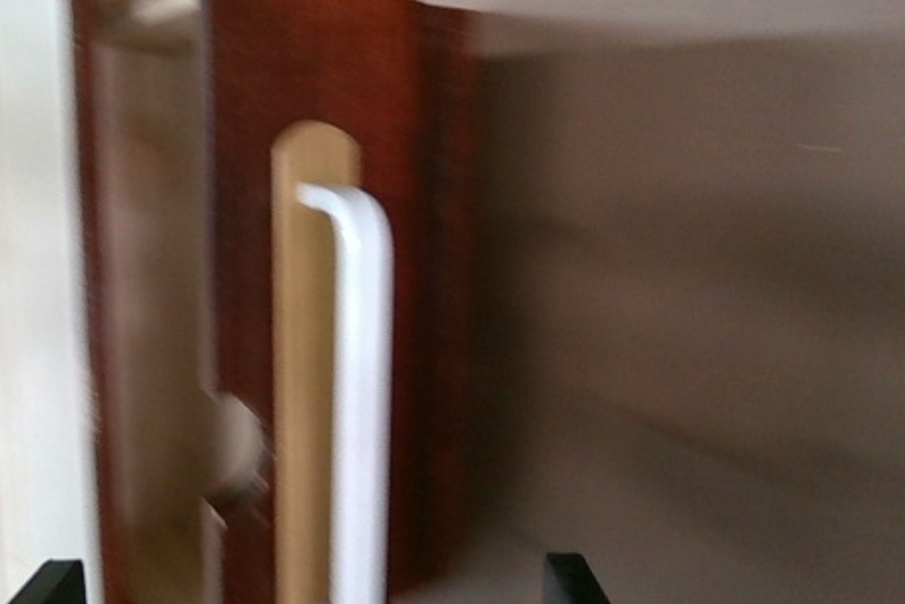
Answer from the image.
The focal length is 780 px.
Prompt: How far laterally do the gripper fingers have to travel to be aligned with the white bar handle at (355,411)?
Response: right: 9 mm

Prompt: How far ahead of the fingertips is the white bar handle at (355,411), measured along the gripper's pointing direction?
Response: 95 mm

